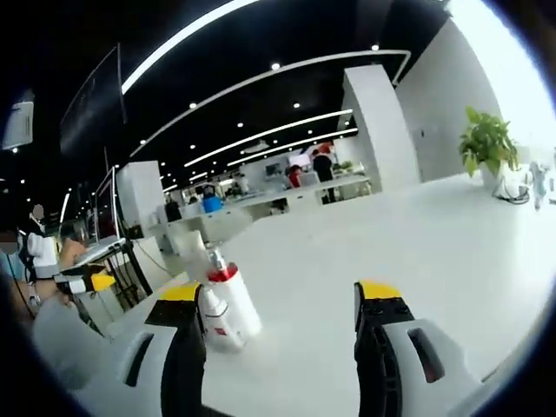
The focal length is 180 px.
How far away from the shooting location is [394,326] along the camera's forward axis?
5.4 centimetres

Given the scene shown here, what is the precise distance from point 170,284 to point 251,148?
4.770 m

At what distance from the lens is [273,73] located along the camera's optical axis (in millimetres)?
2242

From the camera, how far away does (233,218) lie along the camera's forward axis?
2855mm

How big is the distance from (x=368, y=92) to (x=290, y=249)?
2647 millimetres

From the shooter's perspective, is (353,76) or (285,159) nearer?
(353,76)

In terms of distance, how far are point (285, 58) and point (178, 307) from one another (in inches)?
115.74

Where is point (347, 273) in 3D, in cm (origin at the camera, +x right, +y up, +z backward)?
(14.6, -14.5, -35.7)

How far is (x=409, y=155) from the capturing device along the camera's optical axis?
2091mm

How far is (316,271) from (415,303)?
0.243 metres

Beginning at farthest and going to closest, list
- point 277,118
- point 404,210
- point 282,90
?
point 277,118, point 282,90, point 404,210

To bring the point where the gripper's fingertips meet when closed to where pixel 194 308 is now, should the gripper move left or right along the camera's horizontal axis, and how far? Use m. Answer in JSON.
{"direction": "left", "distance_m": 0.054}

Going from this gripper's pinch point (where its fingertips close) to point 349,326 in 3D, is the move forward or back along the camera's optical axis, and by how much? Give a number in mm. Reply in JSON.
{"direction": "forward", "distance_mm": 86}

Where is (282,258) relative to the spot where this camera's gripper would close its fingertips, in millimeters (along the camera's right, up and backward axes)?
(-2, -101, -404)

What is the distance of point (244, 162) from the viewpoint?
5091mm

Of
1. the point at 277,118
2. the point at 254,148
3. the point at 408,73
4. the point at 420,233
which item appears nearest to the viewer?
the point at 420,233

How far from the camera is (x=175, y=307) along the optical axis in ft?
0.237

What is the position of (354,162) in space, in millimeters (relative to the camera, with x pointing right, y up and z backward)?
(2109, 1204, -4763)

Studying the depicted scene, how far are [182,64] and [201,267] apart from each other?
8.919ft

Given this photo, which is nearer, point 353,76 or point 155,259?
point 155,259

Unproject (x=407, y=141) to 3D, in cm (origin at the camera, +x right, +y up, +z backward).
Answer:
(184.3, 93.0, -205.5)

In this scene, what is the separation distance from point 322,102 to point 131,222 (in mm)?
5229

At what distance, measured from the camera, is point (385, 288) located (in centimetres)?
8.5

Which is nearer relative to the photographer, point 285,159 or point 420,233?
point 420,233

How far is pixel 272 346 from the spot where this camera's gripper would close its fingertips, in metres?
0.174

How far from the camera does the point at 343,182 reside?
2.474 m

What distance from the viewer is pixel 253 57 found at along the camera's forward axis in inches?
75.76
